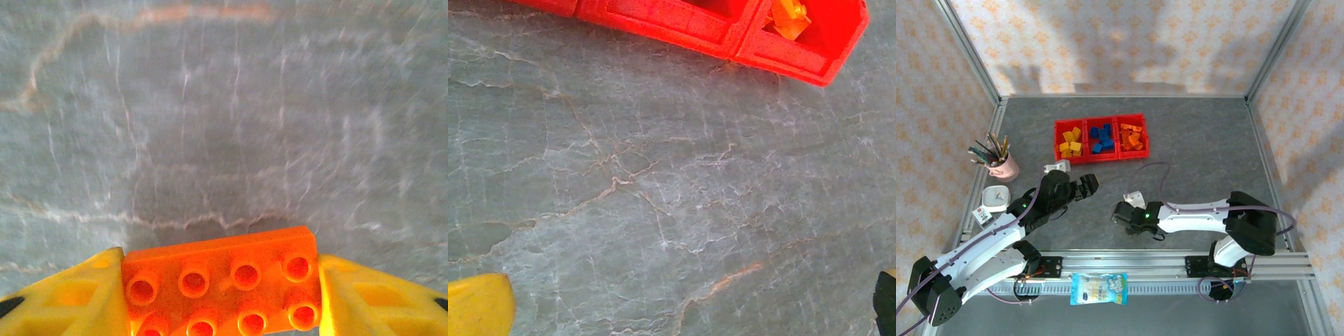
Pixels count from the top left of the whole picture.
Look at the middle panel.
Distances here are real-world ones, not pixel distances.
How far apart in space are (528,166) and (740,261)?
16.6 cm

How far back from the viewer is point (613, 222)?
234 millimetres

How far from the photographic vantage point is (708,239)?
0.883ft

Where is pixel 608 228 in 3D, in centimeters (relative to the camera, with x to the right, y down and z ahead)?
(-3.9, 3.7, 23.1)

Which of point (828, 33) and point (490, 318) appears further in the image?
point (828, 33)

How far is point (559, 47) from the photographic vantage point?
0.781ft

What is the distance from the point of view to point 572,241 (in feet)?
0.716

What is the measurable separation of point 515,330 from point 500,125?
4.33 inches

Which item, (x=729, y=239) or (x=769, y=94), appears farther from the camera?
(x=769, y=94)

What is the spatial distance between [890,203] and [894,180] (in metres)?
0.033

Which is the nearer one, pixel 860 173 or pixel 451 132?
pixel 451 132

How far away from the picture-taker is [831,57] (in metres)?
0.325

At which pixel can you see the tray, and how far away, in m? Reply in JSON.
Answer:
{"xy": [673, 16], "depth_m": 0.242}

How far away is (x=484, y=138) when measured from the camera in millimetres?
205

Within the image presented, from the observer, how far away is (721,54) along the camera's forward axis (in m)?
0.273

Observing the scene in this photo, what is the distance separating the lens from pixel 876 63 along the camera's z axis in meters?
0.467

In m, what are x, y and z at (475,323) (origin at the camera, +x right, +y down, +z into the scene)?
(-0.043, 0.034, 0.084)

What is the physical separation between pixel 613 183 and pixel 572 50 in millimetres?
92
